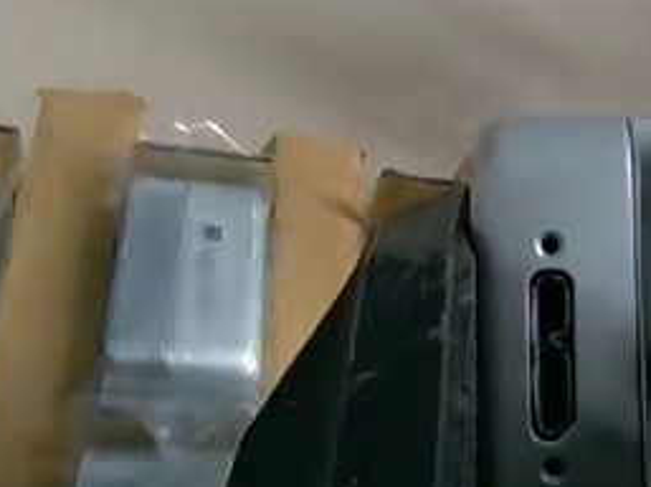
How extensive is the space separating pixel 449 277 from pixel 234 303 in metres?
0.102

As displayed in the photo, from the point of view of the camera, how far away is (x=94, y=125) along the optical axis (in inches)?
7.94

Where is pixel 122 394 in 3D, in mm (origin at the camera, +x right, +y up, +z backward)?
(-30, -23, -165)

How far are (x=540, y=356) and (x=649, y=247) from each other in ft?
0.042

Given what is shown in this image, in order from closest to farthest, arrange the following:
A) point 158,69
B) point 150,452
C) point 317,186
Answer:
point 150,452
point 317,186
point 158,69

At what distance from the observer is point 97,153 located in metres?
0.197

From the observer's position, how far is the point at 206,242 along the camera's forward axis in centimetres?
18.0

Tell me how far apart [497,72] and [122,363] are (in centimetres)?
15.7

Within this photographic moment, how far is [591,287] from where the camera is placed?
8.0 centimetres

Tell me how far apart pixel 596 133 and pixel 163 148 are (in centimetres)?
12.8

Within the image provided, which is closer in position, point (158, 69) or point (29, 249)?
point (29, 249)

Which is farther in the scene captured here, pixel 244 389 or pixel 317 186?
pixel 317 186

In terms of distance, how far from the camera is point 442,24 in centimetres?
29.0

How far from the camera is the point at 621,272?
0.080 meters

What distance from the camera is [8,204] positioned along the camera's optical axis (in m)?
0.185

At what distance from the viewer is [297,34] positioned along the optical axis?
0.906 feet

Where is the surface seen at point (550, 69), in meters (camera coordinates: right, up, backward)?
(0.067, 0.051, -0.289)

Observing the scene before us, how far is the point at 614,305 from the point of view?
0.079 meters

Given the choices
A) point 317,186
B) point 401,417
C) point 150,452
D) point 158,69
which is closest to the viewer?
point 401,417

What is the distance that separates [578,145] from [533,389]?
0.021m

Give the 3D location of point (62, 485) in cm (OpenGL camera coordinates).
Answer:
(-3.8, -3.6, -16.1)

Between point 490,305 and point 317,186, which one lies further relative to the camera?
point 317,186
